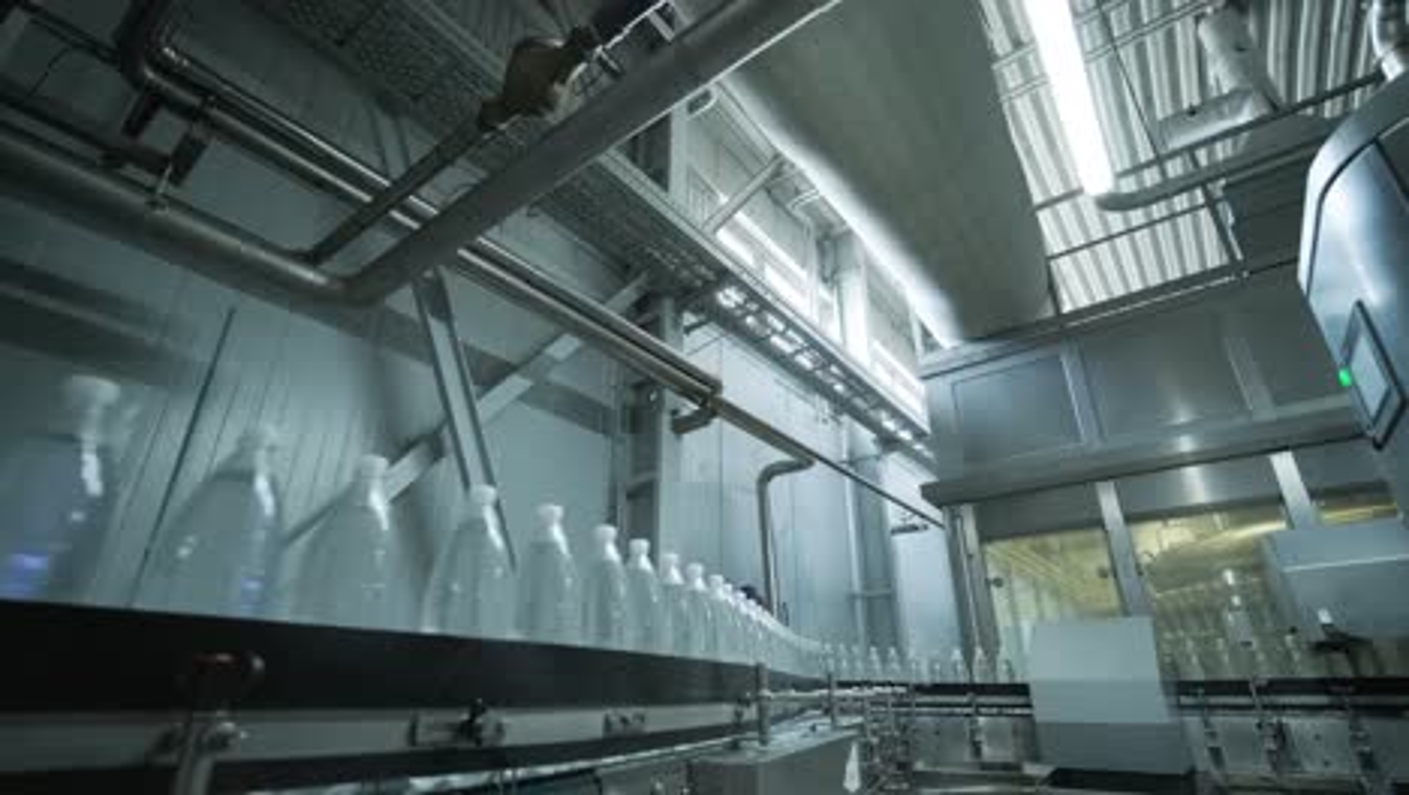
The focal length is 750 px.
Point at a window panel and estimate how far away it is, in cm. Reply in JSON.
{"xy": [1217, 591], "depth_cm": 400.6}
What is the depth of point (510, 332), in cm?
361.4
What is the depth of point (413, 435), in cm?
309.4
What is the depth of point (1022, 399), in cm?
486.9
